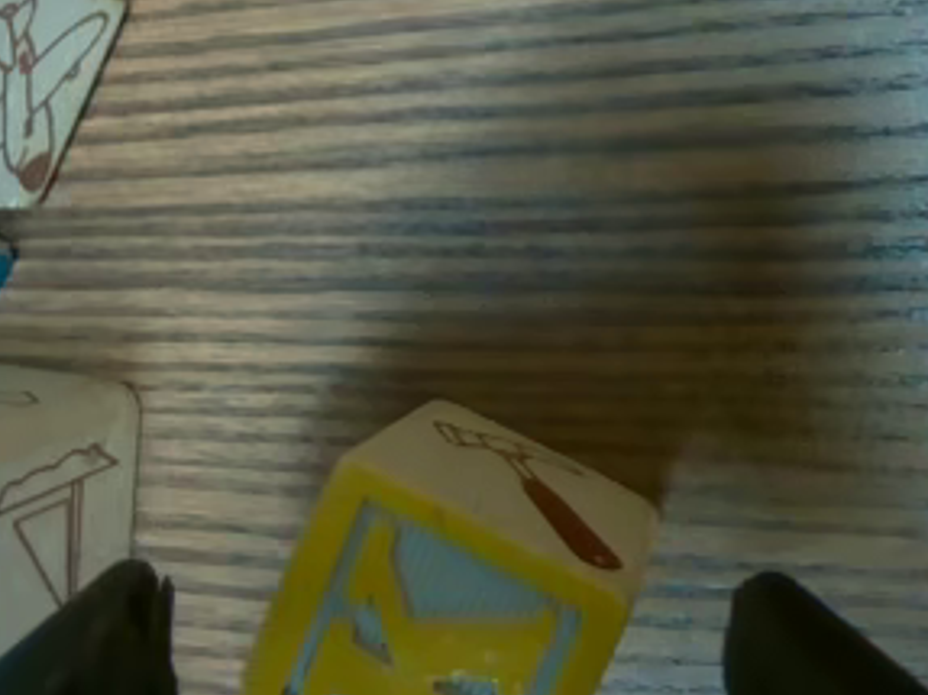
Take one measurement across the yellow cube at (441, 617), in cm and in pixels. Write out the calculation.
Physical size ≈ 2.9 cm
Endpoints: (298, 553), (596, 688)
Apparent size = √((596 − 298)² + (688 − 553)²) = 327 px
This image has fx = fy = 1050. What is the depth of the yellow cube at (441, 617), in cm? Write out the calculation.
Depth = focal length × physical size ÷ apparent size = 1050 × 2.9 ÷ 327 = 9.3 cm
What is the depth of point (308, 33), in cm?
13.1
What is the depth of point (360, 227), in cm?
13.0
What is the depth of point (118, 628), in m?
0.076
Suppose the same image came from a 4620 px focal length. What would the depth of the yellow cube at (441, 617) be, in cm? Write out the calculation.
Depth = focal length × physical size ÷ apparent size = 4620 × 2.9 ÷ 327 = 41.0 cm
